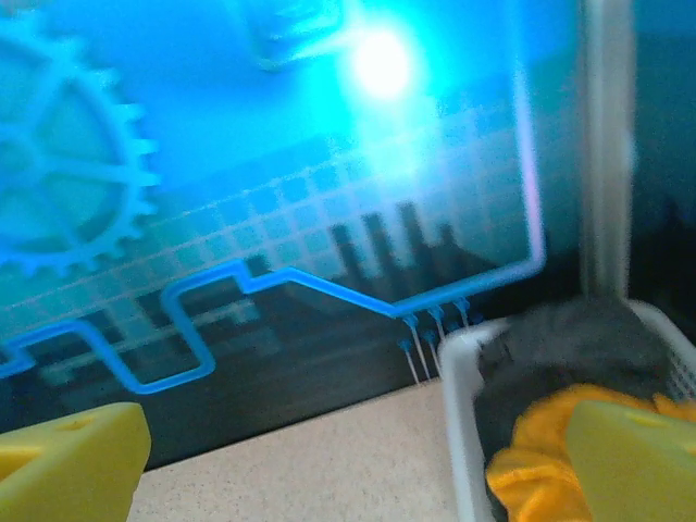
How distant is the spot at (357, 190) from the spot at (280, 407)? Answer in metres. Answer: 0.358 meters
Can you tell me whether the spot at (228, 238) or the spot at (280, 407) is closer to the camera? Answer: the spot at (228, 238)
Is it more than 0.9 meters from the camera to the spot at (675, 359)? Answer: no
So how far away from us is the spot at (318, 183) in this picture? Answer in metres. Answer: 0.479 meters
